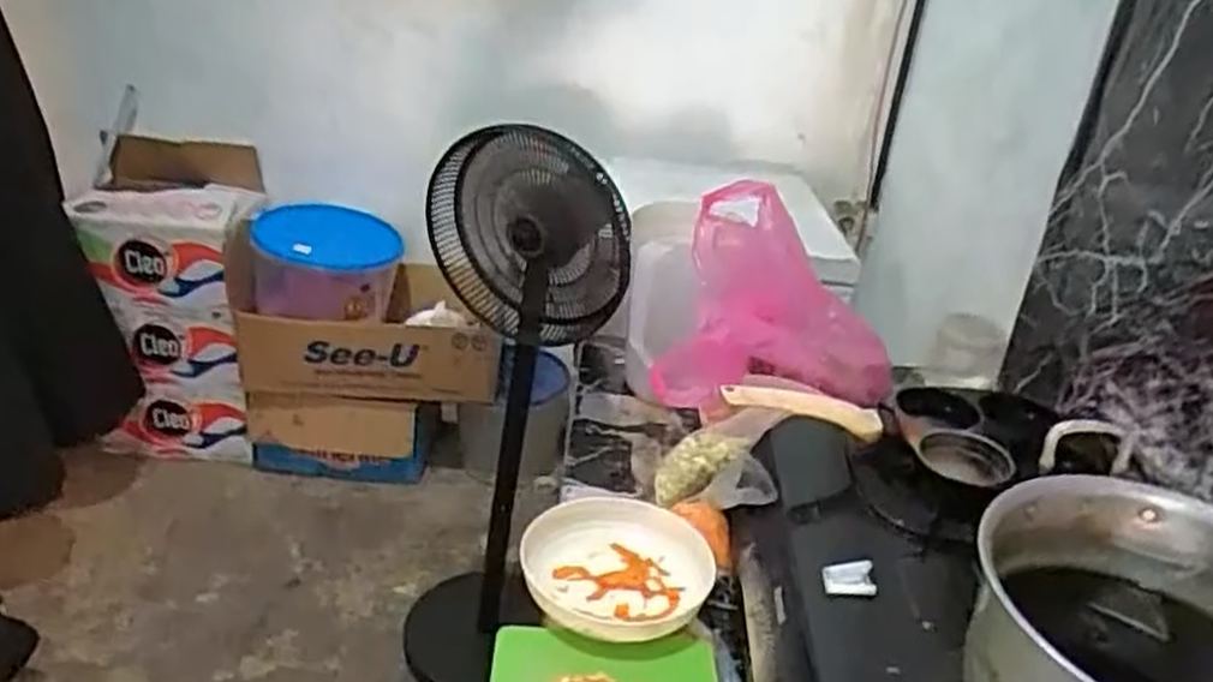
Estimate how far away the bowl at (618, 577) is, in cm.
94.9
